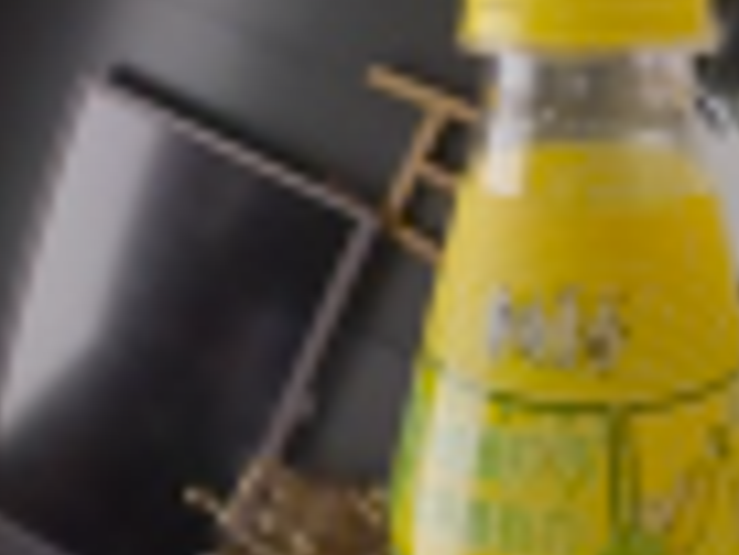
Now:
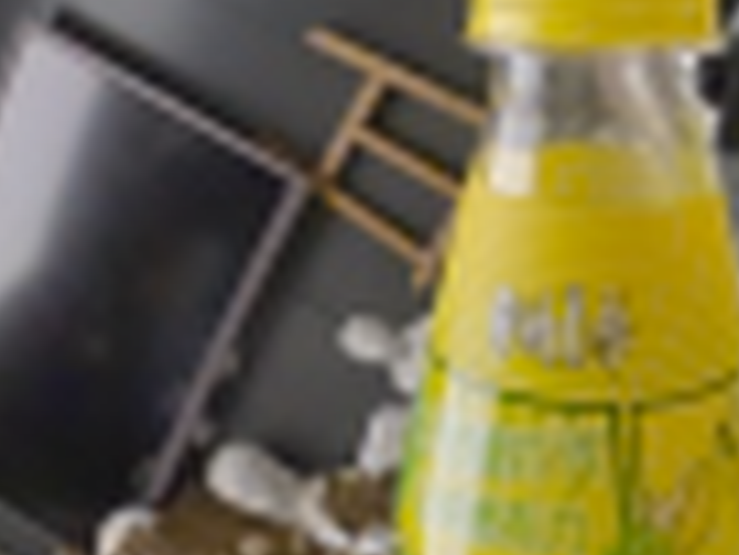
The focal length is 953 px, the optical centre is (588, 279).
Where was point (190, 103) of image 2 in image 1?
[251, 147]
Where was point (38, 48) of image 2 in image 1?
[97, 103]
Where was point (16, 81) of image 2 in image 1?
[79, 134]
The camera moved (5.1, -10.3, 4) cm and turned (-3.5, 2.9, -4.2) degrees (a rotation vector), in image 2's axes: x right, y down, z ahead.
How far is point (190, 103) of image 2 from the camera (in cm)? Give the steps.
Match in image 1: (251, 147)
Lens distortion: too large to triangulate
Depth ~ 222.6 cm
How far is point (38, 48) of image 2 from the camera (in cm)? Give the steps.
Match in image 1: (97, 103)
Lens distortion: too large to triangulate
Depth ~ 212.9 cm
